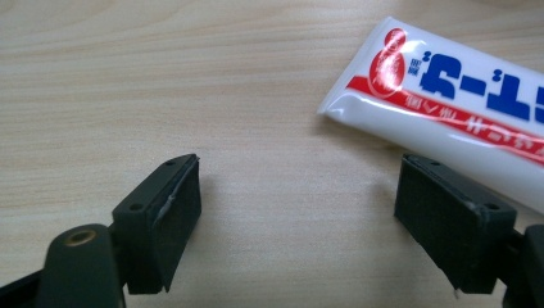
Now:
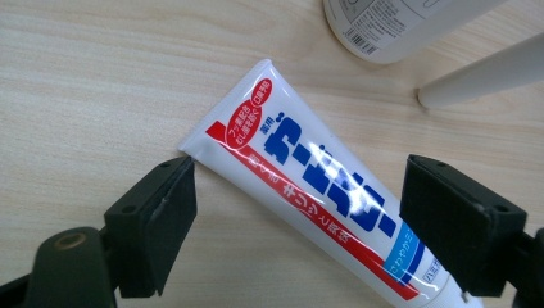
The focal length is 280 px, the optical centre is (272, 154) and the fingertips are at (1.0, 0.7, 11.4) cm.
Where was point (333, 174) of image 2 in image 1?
[530, 97]
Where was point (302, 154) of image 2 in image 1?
[473, 85]
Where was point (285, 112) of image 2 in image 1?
[431, 50]
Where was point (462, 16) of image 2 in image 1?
out of view
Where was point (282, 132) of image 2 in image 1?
[437, 69]
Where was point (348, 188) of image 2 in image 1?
out of view
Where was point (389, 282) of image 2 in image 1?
out of view
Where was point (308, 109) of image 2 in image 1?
[457, 44]
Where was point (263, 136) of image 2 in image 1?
[414, 78]
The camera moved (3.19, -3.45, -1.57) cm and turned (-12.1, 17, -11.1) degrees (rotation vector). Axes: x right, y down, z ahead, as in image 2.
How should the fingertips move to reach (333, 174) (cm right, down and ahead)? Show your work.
Match in image 1: (530, 97)
Lens distortion: small
Corrected for the turn = (530, 97) rotated by (12.1, -17, 11.1) degrees = (424, 87)
Shift in x = 424 − 333 = 91 px
Pixels from centre = 424 − 272 = 152 px
Depth = (focal length × move right − pixels from centre × move ahead) / shift = (280 × 3.19 − 152 × (-1.57)) / 91 = (893.2 − (-238.64)) / 91 = 1131.84 / 91 = 12.4 cm
Right of the camera = (x − centre x) × depth / focal length = (333 − 272) × 12.4 / 280 = 2.7 cm
Down from the camera = (y − centre y) × depth / focal length = (174 − 154) × 12.4 / 280 = 0.9 cm
From the fingertips = (right, down, depth) − fingertips = (2.7, 0.9, 12.4) − (1.0, 0.7, 11.4) = (1.7, 0.2, 1.0) cm
Between the fingers? maybe
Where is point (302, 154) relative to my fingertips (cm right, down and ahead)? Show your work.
Match in image 1: (473, 85)
Lens distortion: small
Corrected for the turn = (473, 85) rotated by (12.1, -17, 11.1) degrees = (388, 64)
Shift in y = 64 − 154 = -90 px
Pixels from centre = 64 − 154 = -90 px
Depth = (focal length × move down − pixels from centre × move ahead) / shift = (280 × (-3.45) − (-90) × (-1.57)) / (-90) = (-966 − 141.3) / (-90) = -1107.3 / (-90) = 12.3 cm
Right of the camera = (x − centre x) × depth / focal length = (302 − 272) × 12.3 / 280 = 1.3 cm
Down from the camera = (y − centre y) × depth / focal length = (154 − 154) × 12.3 / 280 = 0.0 cm
From the fingertips = (right, down, depth) − fingertips = (1.3, 0.0, 12.3) − (1.0, 0.7, 11.4) = (0.3, -0.7, 0.9) cm
Between the fingers? maybe
